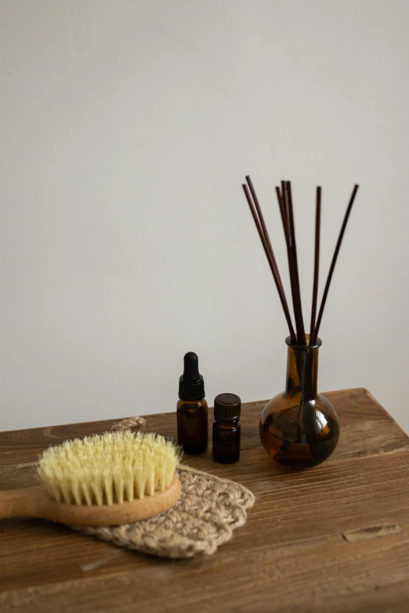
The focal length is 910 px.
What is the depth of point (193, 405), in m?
0.762
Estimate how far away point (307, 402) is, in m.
0.732
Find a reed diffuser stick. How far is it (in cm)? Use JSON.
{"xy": [293, 256], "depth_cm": 69.2}
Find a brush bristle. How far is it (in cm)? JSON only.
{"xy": [108, 468], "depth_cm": 66.4}
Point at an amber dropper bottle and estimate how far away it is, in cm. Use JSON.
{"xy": [192, 408], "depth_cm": 76.1}
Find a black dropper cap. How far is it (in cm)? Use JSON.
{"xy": [191, 379], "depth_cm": 74.6}
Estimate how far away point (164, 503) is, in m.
0.675
